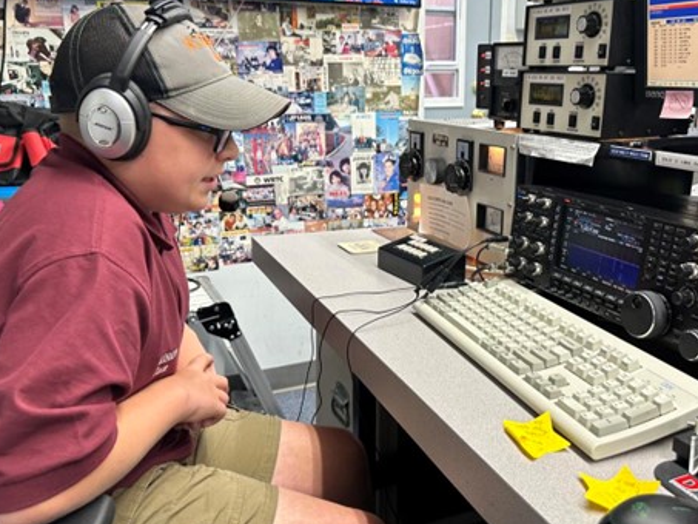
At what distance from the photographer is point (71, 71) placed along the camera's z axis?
0.86m

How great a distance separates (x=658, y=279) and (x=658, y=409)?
0.78 feet

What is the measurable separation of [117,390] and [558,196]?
0.77 metres

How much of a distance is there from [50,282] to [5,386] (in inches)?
4.2

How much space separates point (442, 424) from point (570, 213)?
485mm

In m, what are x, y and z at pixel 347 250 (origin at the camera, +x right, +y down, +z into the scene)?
(0.00, -0.03, 1.65)

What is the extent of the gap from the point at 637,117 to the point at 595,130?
9 cm

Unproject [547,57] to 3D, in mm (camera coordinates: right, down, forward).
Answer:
(404, -415, 1375)

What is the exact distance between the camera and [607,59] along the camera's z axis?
1.24 m

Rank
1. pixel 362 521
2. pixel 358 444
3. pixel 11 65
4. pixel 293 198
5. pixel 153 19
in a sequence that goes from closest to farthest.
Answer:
1. pixel 153 19
2. pixel 362 521
3. pixel 358 444
4. pixel 11 65
5. pixel 293 198

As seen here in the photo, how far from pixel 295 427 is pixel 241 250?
1.22 m

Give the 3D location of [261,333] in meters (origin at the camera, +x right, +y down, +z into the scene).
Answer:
(-0.32, 0.26, 2.56)

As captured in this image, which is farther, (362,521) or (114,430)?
(362,521)

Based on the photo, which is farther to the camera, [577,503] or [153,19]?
[153,19]

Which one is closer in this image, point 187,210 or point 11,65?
point 187,210

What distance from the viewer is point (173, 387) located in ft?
2.97

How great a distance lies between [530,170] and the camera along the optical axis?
1356 mm

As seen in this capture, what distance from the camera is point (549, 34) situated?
1.37 metres

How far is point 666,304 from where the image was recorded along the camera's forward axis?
929 millimetres

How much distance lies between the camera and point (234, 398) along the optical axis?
2042 millimetres

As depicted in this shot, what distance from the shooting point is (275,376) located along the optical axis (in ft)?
8.61

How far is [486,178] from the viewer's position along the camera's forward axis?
1456 mm

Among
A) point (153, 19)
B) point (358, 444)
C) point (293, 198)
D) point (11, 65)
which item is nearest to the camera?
point (153, 19)
